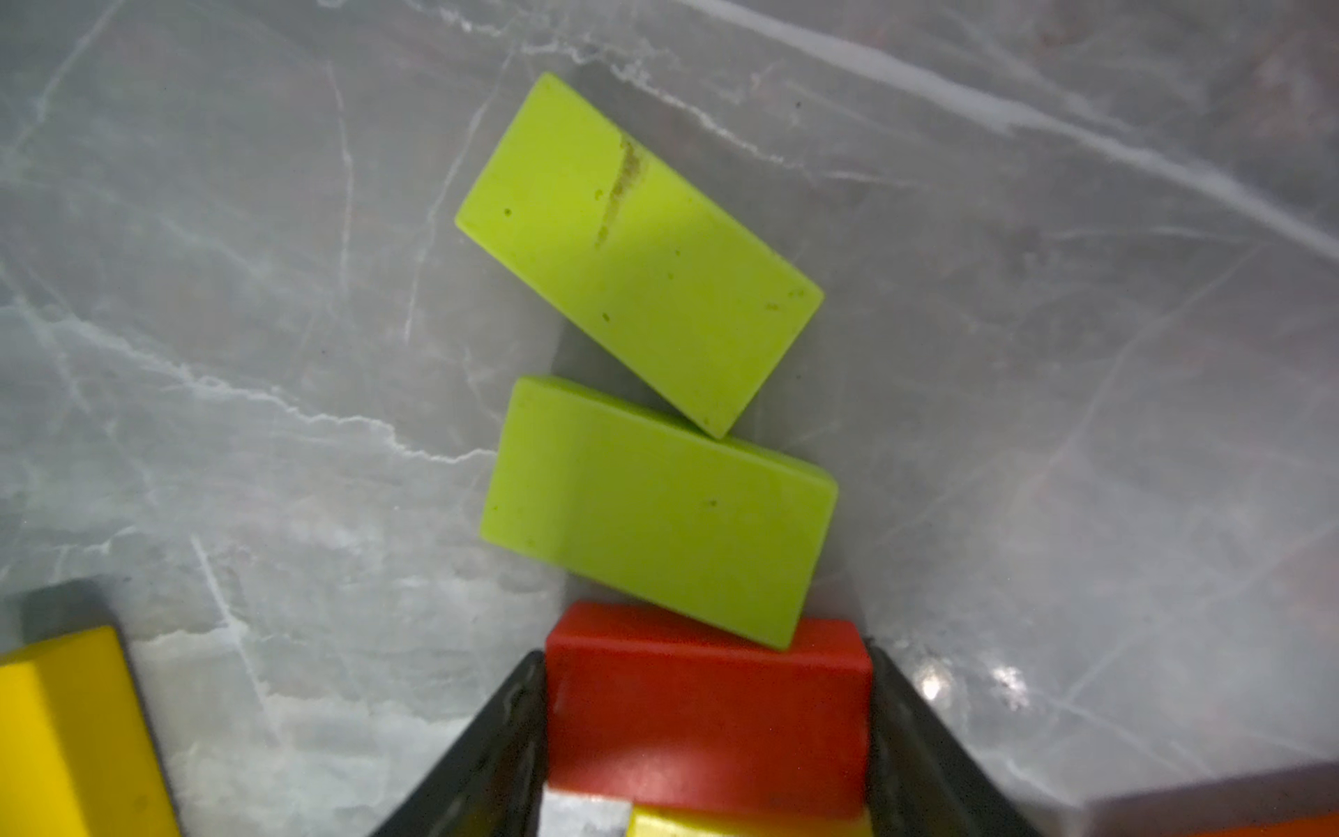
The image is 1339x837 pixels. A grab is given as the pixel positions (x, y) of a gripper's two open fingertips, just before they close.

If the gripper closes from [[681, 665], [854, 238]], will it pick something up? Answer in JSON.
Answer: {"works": true}

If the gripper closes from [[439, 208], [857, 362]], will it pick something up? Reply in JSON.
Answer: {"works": true}

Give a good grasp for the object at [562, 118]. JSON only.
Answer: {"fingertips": [[467, 386], [876, 364]]}

